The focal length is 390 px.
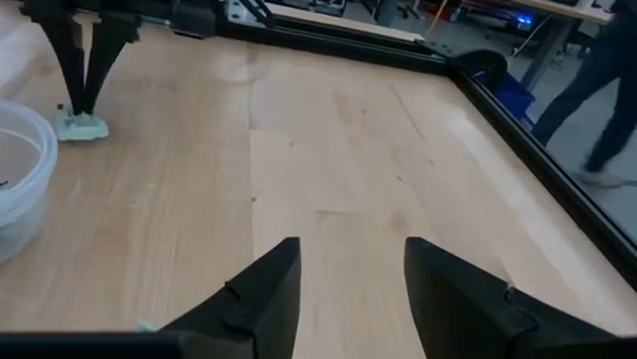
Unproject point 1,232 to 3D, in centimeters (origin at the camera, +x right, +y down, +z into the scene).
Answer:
(-15.2, 2.5, 18.4)

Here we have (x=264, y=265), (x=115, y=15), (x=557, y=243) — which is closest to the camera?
(x=264, y=265)

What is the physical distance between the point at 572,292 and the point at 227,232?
255mm

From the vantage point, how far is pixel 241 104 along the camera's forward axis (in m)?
0.383

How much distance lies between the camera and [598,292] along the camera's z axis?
0.297 m

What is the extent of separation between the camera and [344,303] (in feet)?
0.769

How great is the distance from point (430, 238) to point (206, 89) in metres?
0.254

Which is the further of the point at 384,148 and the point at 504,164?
the point at 504,164

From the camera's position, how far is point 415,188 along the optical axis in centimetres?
34.5

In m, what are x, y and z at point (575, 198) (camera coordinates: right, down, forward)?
(0.243, 0.018, 0.372)

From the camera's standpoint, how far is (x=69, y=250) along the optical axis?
0.216 metres

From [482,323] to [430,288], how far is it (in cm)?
2.1

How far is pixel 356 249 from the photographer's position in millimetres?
271

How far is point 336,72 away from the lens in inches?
19.66

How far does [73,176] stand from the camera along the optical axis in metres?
0.257

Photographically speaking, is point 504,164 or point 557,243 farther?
point 504,164

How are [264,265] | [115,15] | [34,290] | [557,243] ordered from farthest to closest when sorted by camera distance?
1. [557,243]
2. [115,15]
3. [34,290]
4. [264,265]

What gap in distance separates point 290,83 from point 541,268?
305 mm

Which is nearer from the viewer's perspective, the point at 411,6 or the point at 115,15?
the point at 115,15

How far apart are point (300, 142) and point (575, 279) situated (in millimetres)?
248

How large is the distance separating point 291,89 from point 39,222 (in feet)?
0.921

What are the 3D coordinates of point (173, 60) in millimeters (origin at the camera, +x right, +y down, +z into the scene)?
(-156, -128, 420)

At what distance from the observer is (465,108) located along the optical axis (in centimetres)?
50.9
